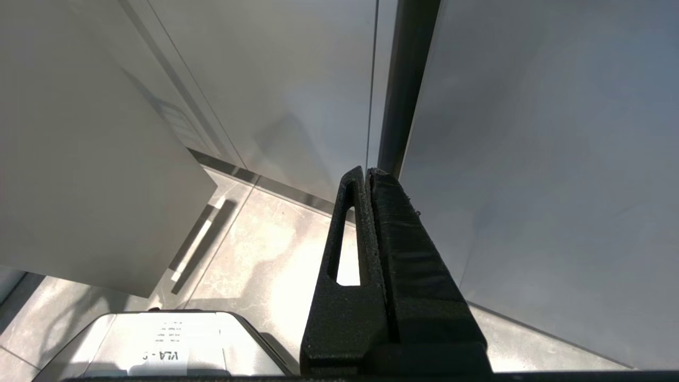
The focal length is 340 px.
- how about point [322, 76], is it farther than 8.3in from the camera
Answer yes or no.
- yes
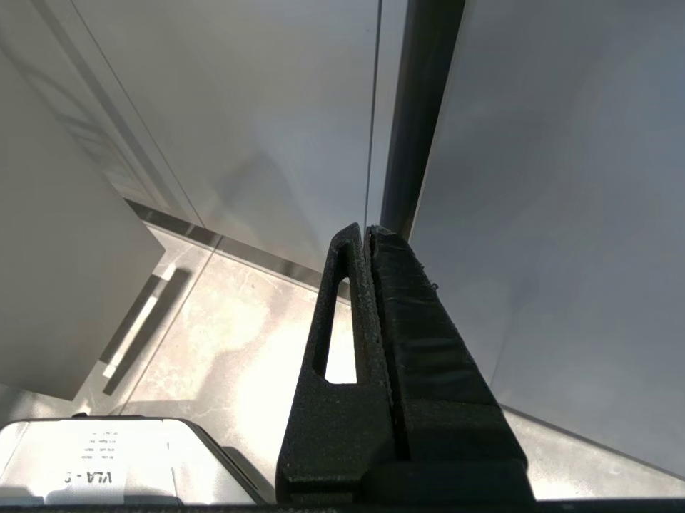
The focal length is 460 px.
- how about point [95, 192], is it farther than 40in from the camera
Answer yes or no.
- no
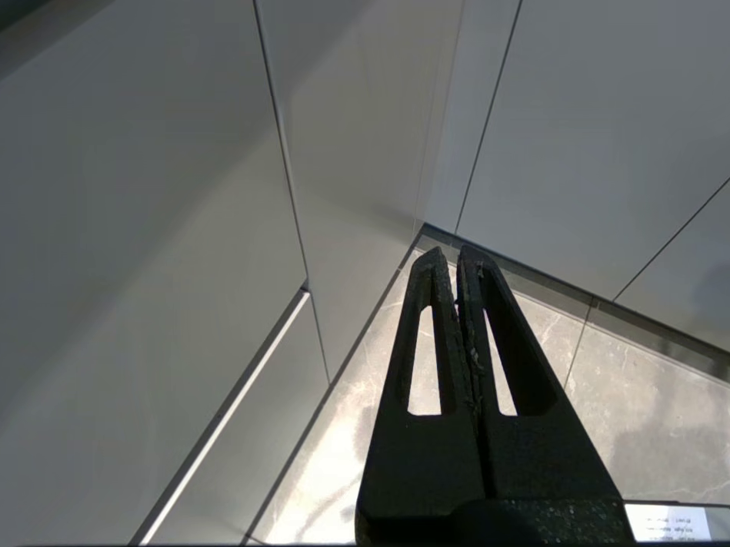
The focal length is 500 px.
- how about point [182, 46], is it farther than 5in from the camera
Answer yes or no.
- yes
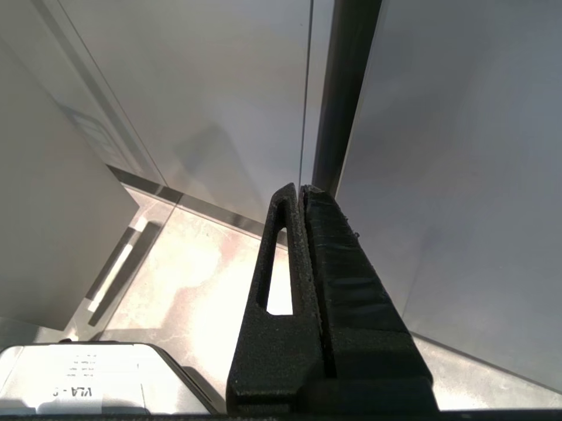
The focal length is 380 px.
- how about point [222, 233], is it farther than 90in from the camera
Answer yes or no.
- no
